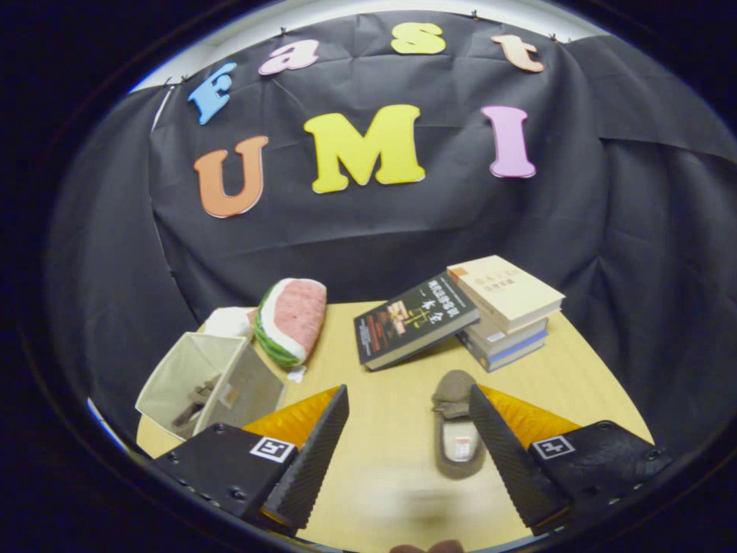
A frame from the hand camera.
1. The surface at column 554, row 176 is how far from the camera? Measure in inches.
23.4
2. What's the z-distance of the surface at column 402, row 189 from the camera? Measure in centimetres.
70.7
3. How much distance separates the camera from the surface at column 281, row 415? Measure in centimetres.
10.0
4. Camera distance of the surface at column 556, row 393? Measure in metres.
0.304
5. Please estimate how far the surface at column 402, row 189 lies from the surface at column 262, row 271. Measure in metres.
0.589
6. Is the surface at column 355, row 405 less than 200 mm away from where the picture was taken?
no
